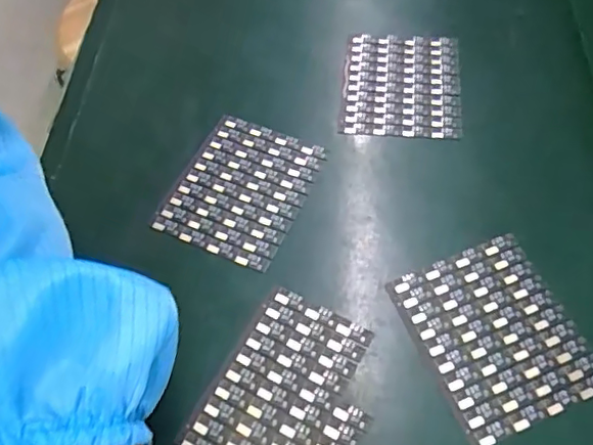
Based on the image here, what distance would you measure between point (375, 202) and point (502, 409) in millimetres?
140

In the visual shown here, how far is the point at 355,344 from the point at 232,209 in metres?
0.115

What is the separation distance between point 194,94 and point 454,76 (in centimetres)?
18.8

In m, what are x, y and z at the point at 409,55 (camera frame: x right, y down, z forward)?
(0.083, -0.123, 0.428)

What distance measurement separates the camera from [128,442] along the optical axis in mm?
236

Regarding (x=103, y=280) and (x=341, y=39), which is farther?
(x=341, y=39)

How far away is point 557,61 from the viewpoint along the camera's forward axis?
401mm

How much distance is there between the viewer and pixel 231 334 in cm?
33.2

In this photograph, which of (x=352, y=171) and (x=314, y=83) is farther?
(x=314, y=83)

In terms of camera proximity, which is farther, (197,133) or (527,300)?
(197,133)

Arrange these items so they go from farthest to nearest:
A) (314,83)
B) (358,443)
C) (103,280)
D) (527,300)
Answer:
1. (314,83)
2. (527,300)
3. (358,443)
4. (103,280)

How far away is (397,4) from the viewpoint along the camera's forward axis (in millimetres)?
461

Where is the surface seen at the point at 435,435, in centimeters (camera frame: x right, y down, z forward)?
(7.0, 10.6, 29.8)

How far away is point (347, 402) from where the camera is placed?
309mm

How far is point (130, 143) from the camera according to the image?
406 mm

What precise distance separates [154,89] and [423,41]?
20.2 cm

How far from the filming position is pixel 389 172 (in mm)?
383

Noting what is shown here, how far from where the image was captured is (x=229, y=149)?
39.7cm

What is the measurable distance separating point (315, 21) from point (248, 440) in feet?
1.060

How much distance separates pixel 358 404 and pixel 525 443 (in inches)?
3.31

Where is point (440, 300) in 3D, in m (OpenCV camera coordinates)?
(0.081, 0.043, 0.333)

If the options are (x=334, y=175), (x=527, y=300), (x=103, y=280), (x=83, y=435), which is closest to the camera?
(x=83, y=435)

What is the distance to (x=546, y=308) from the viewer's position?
0.326m
